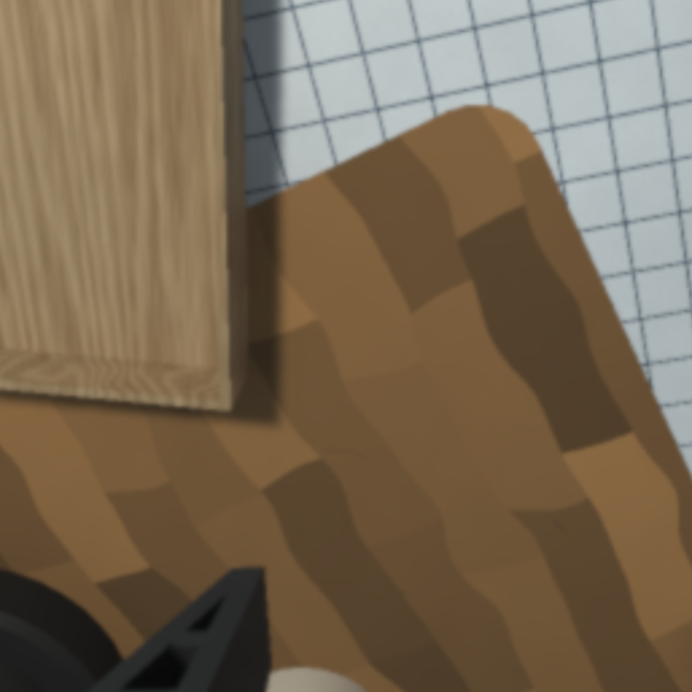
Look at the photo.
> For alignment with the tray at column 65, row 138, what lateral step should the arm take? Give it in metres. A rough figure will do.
Looks like 0.10 m to the left.
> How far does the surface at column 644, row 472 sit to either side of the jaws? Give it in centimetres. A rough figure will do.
Should be 5 cm to the right.
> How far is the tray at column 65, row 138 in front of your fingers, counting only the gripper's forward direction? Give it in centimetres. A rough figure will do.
Approx. 16 cm.
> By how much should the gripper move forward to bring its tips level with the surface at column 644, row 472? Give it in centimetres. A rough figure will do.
17 cm ahead.
